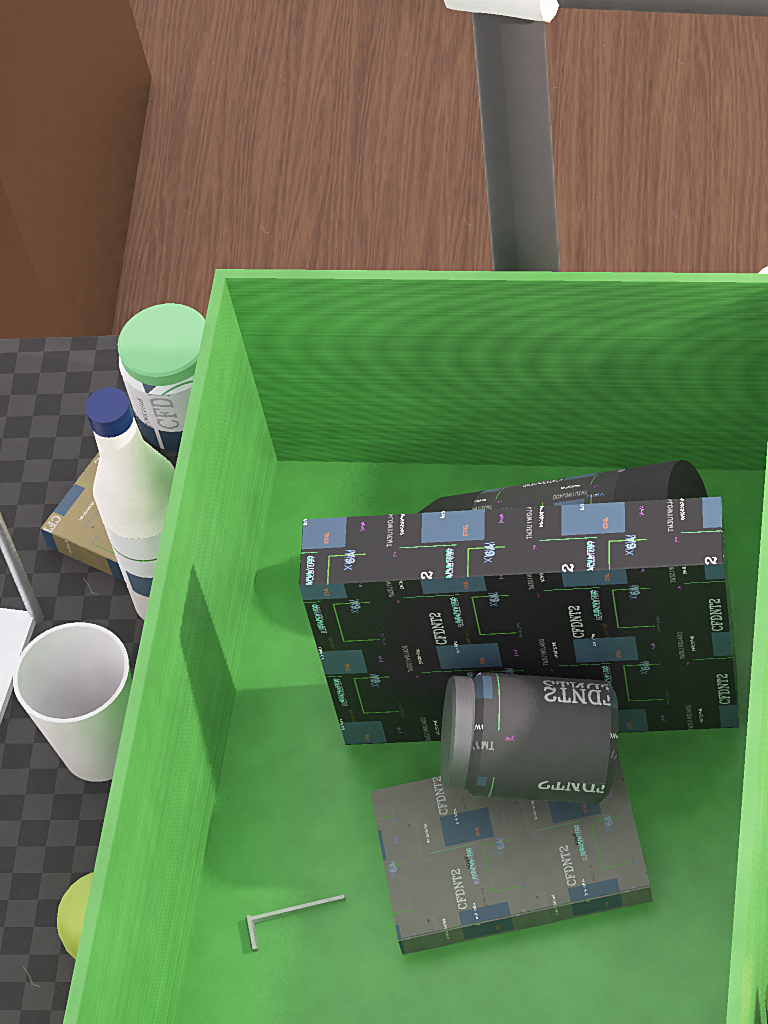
**Question:** would the jar at pixel x=529, y=737 be more than 0.034m across
**Answer:** yes

**Question:** So how long's the jar at pixel x=529, y=737?
**Answer:** 0.12m

**Question:** how far between the box at pixel x=523, y=610 and the jar at pixel x=529, y=737
**Answer:** 0.08m

